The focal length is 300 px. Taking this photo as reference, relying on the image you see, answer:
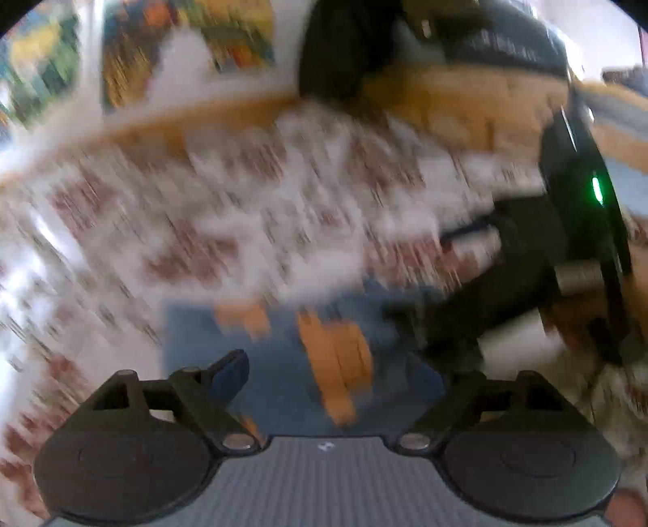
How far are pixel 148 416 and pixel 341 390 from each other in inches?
5.22

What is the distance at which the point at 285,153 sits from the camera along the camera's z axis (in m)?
0.58

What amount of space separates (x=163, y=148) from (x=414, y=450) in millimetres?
854

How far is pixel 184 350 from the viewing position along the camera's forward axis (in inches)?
7.46

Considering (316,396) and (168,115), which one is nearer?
(316,396)

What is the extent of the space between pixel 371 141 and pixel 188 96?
0.54 m

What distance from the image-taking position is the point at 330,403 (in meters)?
0.17

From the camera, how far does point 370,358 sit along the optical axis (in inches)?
7.39

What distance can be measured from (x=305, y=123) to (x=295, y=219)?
332 millimetres

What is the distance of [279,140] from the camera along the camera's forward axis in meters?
0.62

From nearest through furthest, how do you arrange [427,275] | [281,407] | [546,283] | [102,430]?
[102,430] < [546,283] < [281,407] < [427,275]

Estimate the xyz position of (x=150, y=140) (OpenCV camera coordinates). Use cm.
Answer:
(-46.7, -37.1, 62.9)

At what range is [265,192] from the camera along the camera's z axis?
53.2 cm

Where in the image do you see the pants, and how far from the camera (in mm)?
(283, 365), 185 mm

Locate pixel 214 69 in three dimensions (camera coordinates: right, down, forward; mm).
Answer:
(-329, -614, 670)

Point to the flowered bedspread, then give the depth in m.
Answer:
(227,226), 0.448 m

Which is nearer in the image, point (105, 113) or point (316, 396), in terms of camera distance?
point (316, 396)

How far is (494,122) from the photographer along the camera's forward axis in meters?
0.51

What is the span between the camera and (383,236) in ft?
1.25
